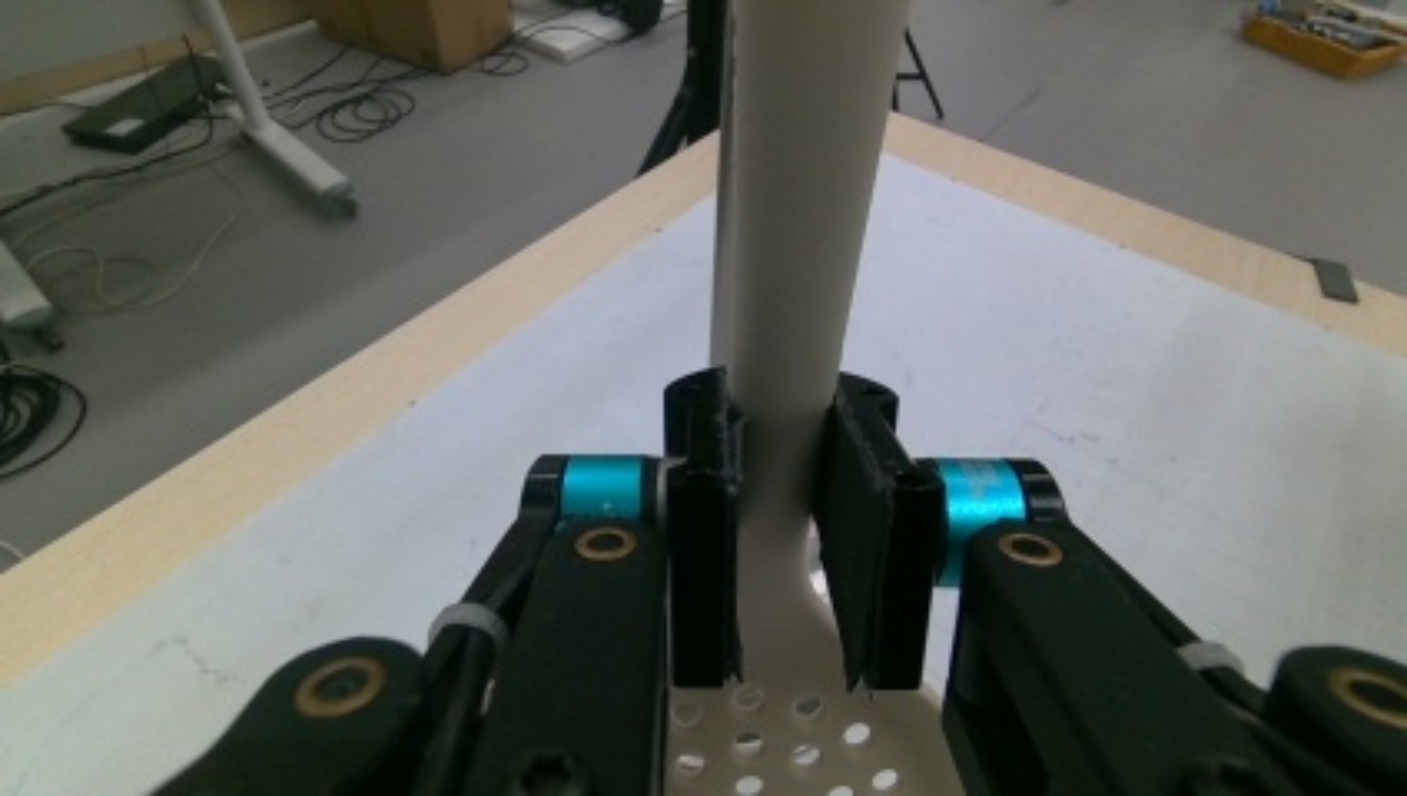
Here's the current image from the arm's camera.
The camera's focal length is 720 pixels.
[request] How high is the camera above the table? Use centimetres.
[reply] It's 29.4 cm up.
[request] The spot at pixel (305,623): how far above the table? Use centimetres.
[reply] Its height is 0.0 cm.
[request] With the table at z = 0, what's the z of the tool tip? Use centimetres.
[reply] The drop is 20.5 cm.
